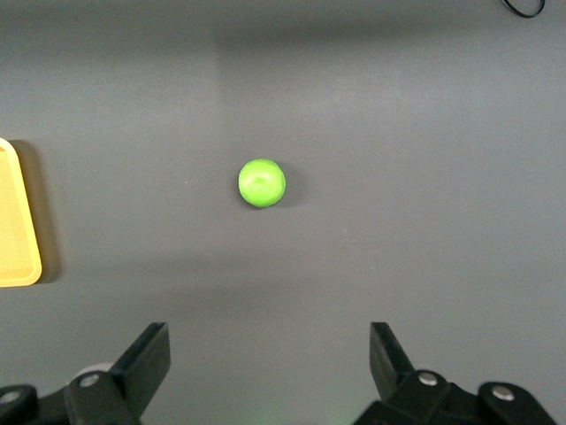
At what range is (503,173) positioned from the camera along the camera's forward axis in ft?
1.915

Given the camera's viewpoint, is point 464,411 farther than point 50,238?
No

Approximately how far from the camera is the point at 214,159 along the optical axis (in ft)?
1.948

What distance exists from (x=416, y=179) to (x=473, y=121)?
132 millimetres

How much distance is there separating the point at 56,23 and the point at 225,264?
0.491m

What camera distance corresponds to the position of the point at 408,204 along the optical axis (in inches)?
23.58

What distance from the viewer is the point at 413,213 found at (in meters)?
0.602

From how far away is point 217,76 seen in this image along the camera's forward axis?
1.861 feet

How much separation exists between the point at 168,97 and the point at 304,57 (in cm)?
23.8

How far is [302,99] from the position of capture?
57.0 cm

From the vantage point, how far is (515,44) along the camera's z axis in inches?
21.46

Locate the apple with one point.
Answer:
(262,184)

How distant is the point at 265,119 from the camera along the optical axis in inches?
22.76

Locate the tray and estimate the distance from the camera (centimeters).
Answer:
(16, 225), 62.2 centimeters

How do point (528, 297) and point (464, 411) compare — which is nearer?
point (464, 411)

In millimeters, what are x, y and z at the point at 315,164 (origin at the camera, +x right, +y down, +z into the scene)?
(52, -85, 590)

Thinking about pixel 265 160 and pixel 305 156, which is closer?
pixel 265 160

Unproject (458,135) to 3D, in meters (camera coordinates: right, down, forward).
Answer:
(0.292, -0.133, 0.574)

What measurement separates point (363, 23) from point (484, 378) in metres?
0.689
